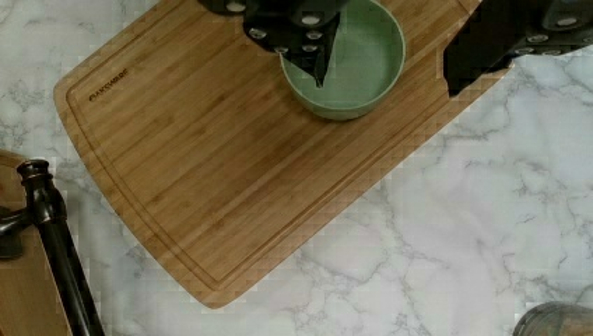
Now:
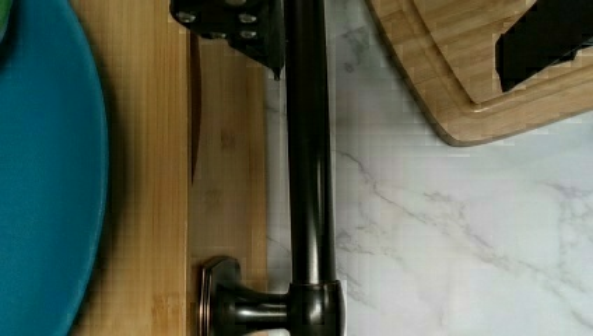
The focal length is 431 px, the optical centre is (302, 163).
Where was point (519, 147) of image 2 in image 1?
[257, 293]
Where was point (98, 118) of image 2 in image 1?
out of view
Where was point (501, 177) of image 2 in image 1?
[252, 316]
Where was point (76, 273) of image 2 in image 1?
out of view
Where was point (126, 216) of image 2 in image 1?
out of view
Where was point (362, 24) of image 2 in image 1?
[137, 243]
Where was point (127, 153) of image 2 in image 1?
out of view
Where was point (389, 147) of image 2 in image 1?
[179, 322]
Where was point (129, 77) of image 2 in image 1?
out of view
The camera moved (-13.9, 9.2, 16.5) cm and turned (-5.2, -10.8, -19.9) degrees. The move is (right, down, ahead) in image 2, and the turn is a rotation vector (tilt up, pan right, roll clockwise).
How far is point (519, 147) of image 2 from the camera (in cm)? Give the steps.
Same point in image 1: (257, 293)
Lens distortion: small
Without the rotation = (257, 293) rotated by (5.2, 10.8, 19.9) degrees = (303, 242)
Shift in x = 303 - 519 = -216 px
Pixels from centre = 303 - 302 = 1 px
Depth = (focal length * move right - pixels from centre * move ahead) / shift = (431 * (-13.9) - 1 * 16.5) / (-216) = (-5990.9 - 16.5) / (-216) = -6007.4 / (-216) = 27.8 cm
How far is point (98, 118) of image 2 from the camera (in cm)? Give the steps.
Same point in image 1: out of view, so can't triangulate
Estimated depth ≈ 16.1 cm
